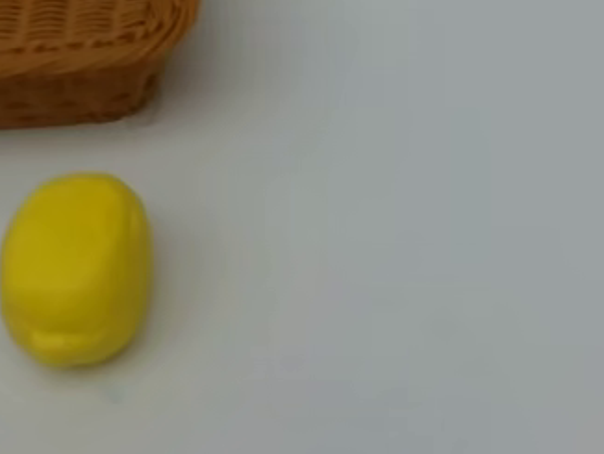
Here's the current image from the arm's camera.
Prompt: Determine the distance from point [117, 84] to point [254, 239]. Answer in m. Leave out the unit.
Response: 0.100

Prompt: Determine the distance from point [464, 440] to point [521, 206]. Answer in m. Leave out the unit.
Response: 0.122

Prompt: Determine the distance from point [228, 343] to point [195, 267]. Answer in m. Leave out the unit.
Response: 0.044

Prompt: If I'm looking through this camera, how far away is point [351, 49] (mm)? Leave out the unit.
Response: 578

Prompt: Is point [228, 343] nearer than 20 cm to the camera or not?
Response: No.

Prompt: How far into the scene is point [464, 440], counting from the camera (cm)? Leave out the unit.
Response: 42.6

